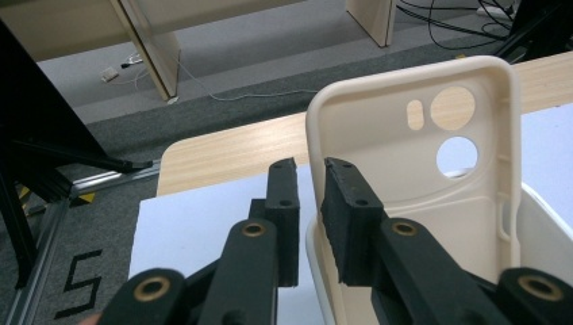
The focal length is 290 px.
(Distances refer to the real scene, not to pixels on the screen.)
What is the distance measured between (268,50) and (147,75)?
0.723m

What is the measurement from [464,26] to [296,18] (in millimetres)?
1012

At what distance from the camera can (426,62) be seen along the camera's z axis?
142.9cm

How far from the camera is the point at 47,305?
866 millimetres

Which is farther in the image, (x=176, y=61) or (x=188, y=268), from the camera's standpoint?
(x=176, y=61)

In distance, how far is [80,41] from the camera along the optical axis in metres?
1.226

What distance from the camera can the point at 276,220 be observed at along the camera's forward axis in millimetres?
74

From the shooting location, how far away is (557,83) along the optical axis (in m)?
0.326

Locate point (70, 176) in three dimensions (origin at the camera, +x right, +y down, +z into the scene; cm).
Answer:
(-88.1, 5.7, 119.1)

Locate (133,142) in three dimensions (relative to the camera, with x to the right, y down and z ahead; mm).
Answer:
(-699, -91, 1337)

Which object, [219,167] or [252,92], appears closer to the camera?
[219,167]

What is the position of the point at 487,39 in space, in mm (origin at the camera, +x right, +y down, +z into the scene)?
(1015, -618, 1460)

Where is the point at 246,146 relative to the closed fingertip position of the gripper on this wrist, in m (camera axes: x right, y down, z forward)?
(-0.052, -0.025, 0.210)

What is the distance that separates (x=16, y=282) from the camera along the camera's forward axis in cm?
92.1

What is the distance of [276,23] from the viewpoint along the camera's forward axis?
196.4 centimetres

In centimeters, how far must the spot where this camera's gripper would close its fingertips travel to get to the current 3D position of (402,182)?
3.5

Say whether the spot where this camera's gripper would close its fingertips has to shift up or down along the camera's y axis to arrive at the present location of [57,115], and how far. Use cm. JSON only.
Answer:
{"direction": "up", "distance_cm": 15.9}

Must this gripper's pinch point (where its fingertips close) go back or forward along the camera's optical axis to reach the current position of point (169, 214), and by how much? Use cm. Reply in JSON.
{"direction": "forward", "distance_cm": 14.1}

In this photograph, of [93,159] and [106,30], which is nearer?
[93,159]

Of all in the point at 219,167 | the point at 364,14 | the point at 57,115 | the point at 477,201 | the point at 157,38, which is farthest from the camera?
the point at 364,14

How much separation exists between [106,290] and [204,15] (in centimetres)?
114.8

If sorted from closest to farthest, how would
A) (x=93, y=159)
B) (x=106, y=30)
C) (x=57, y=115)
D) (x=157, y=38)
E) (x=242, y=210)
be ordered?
(x=242, y=210)
(x=57, y=115)
(x=93, y=159)
(x=106, y=30)
(x=157, y=38)

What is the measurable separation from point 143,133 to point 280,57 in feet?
2.749

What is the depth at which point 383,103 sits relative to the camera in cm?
9.8

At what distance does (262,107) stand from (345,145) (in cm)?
130.9

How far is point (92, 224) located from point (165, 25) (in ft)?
2.900

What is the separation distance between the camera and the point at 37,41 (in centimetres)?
118.0
